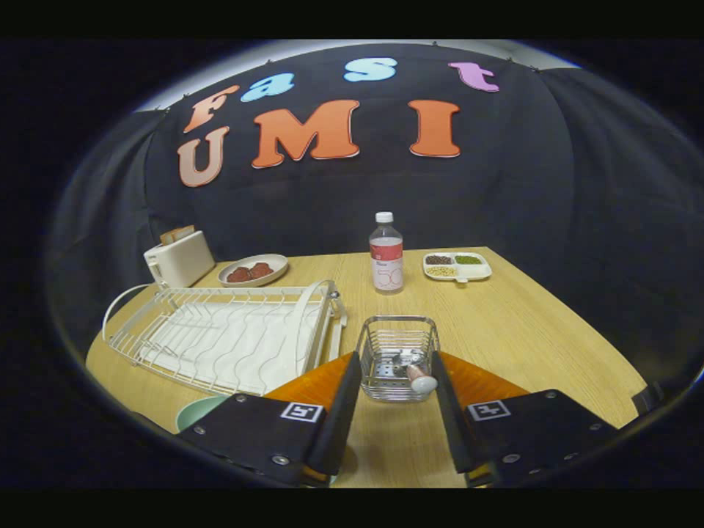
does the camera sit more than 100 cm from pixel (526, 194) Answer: no
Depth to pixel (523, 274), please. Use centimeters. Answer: 45.9
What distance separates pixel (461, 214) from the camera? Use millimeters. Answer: 638
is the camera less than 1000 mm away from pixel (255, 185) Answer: yes
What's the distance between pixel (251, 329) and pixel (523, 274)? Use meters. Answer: 0.584
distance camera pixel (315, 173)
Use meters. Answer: 0.622
